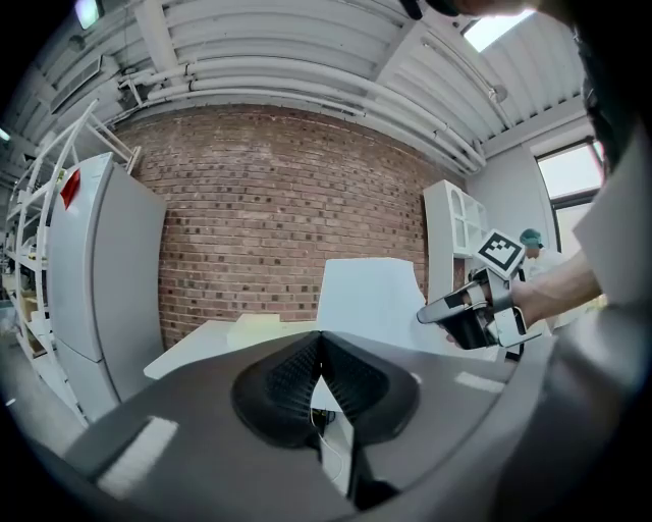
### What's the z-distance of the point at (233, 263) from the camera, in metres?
Approx. 0.908 m

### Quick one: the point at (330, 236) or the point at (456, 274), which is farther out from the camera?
The point at (456, 274)

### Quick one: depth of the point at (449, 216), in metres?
Approx. 1.084 m

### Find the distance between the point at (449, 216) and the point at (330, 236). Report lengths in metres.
Approx. 1.054 m

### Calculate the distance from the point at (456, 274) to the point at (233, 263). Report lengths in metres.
Approx. 2.293 m

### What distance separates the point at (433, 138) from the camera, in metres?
Approx. 1.233 m

